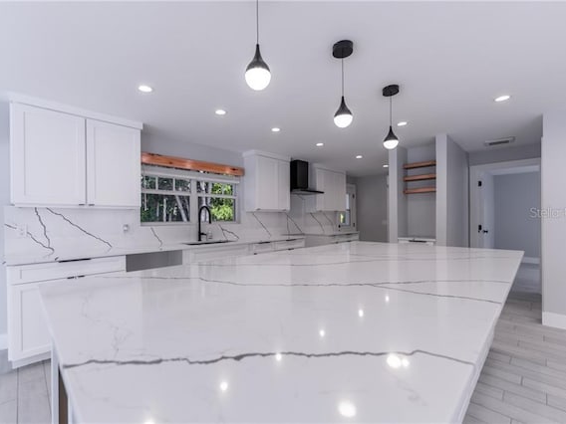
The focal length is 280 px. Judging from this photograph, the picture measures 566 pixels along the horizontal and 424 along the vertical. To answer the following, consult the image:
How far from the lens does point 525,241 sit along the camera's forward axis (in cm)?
692

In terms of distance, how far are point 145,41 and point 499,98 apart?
9.89 ft

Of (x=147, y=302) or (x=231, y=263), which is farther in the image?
(x=231, y=263)

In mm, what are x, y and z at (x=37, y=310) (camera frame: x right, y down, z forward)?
(-2002, 798, 2217)

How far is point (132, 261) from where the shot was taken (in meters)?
3.27

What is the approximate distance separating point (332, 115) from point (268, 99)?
81 centimetres

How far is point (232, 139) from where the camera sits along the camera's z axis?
12.8 ft

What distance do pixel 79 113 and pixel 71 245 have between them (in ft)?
4.35

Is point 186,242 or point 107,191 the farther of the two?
point 186,242

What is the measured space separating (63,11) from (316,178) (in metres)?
4.65

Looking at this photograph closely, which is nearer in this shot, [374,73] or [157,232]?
[374,73]

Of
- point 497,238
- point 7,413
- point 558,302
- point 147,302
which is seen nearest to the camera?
point 147,302

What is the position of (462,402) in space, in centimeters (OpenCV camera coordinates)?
(30, 32, 48)

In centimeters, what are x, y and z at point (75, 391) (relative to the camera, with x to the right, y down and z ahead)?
(-34, 30, 45)

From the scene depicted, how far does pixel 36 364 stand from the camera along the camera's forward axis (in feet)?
7.38

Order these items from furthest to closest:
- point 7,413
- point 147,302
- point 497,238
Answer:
1. point 497,238
2. point 7,413
3. point 147,302

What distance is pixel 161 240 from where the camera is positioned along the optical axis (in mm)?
3608

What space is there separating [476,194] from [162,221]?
491cm

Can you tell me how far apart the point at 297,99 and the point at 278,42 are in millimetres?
875

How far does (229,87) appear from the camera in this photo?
7.68 feet

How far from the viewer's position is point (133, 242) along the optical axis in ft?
10.9

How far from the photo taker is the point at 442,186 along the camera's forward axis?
3.85 meters

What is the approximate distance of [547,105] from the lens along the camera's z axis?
9.61 ft
